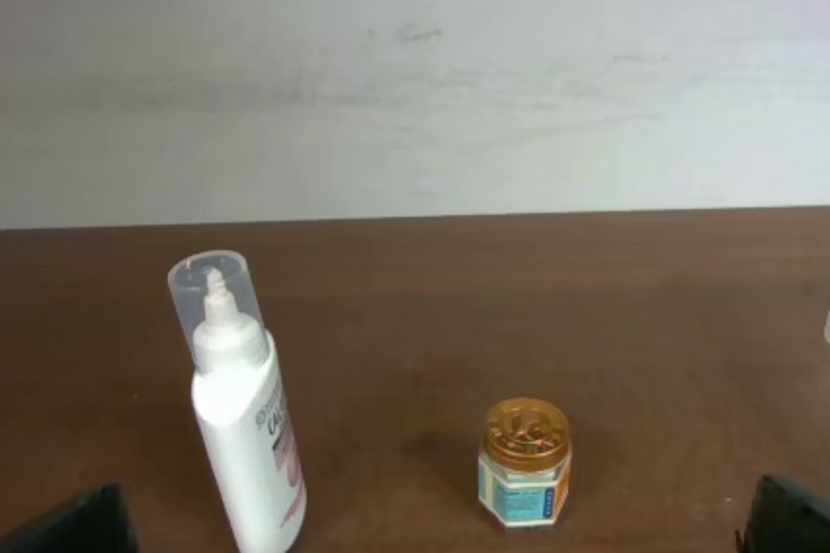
Input: If a hand at the photo's centre retreats from the bottle near (237,383), does it go left or right?
[A] right [B] left
Output: A
Input: If this photo were flipped vertically, top to bottom, would the bottle near (237,383) be on the right or left side of the jar near (524,452)?
[A] right [B] left
Output: B
